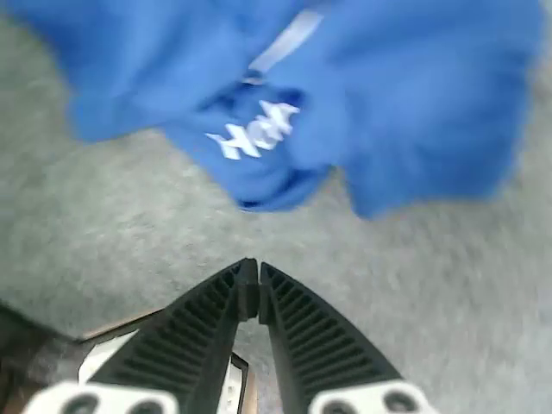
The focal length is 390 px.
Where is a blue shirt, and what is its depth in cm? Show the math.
Pixel: (389, 103)
Edges: (71, 108), (526, 108)
Span in the image = 526 - 71 = 455 px
Actual span ≈ 24.5 cm
Depth = focal length · actual span / span in the image = 390 · 24.5 / 455 = 21.0 cm
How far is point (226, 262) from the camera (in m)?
0.242
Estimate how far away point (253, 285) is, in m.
0.118
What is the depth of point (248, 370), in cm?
26.2
